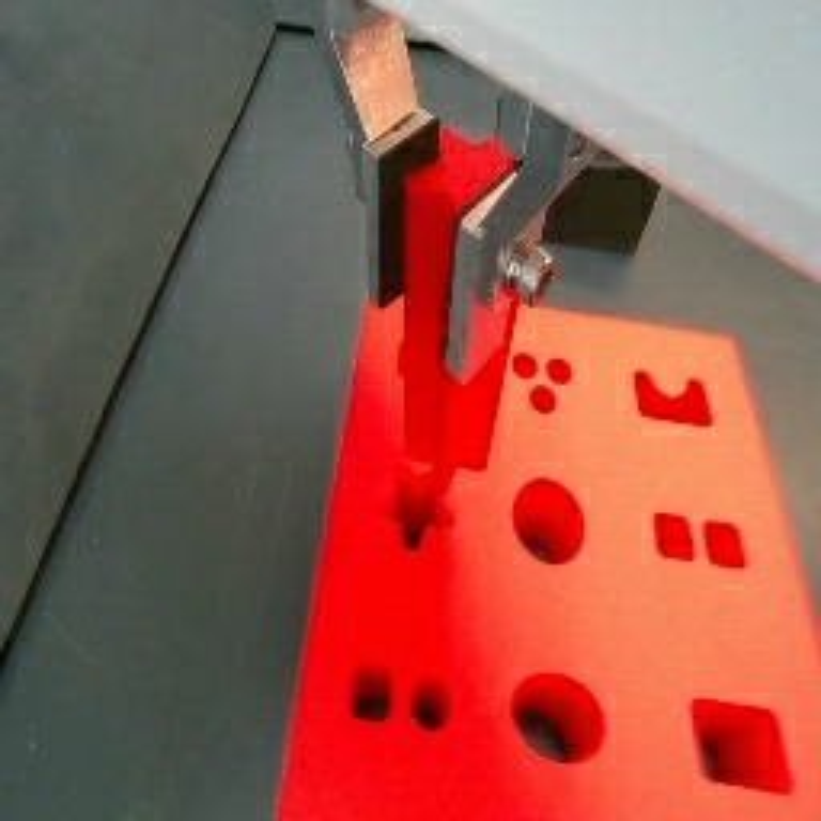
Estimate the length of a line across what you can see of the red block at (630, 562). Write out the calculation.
Actual span ≈ 22.9 cm
Edges: (322, 562), (796, 562)
Span in pixels = 796 - 322 = 474 px
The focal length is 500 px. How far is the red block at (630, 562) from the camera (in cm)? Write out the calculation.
Distance from the camera = focal length · actual span / span in pixels = 500 · 22.9 / 474 = 24.2 cm
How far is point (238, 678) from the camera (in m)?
0.256
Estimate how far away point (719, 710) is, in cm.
21.6
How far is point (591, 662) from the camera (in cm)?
21.7
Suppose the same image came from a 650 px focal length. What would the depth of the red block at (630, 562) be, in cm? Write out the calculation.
Distance from the camera = focal length · actual span / span in pixels = 650 · 22.9 / 474 = 31.4 cm
